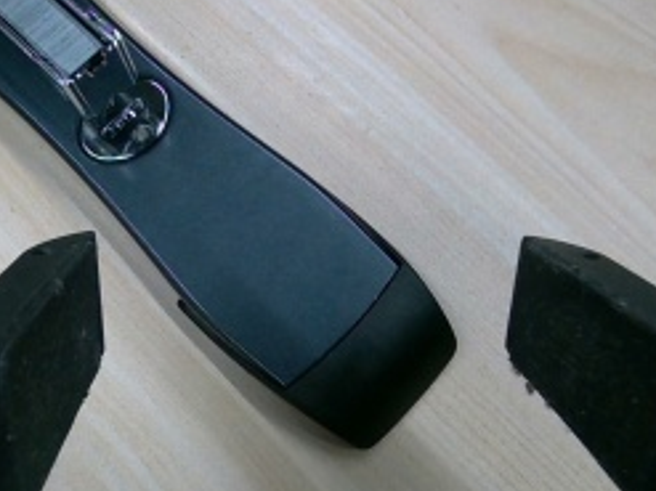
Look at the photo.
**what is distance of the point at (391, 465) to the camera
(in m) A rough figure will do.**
0.15m.

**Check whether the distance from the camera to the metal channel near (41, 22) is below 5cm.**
No.

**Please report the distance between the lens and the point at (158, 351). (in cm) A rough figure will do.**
15cm.

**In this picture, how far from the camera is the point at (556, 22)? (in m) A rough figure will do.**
0.19m.

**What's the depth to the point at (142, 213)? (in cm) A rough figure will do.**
15cm.

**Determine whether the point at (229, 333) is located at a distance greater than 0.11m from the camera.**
Yes.

